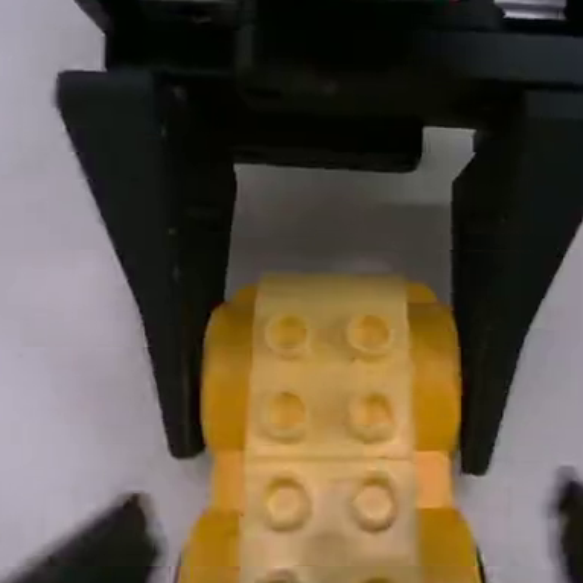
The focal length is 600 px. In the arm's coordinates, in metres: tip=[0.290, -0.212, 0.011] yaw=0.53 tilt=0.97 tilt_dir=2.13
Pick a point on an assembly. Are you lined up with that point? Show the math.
Assembly: at (332, 458)
Where the gripper would land, going straight down: (357, 525)
Offset right in the image ≈ -0.005 m
Offset up in the image ≈ 0.012 m
Image right, in the arm's axes = (cos(yaw), sin(yaw)) = (cos(0.53), sin(0.53)) = (0.863, 0.506)
Image up, in the arm's axes = (-sin(yaw), cos(yaw)) = (-0.506, 0.863)
Move = offset right × image right + offset up × image up = -0.005 × (0.863, 0.506) + 0.012 × (-0.506, 0.863) = (-0.010, 0.008) m
Goal = tip + move = (0.290, -0.212) + (-0.010, 0.008) = (0.280, -0.204) m
Length of the move = √((-0.010)² + 0.008²) = 0.013 m
Lined up (within 0.02 m)? 0.013 < 0.02, so yes
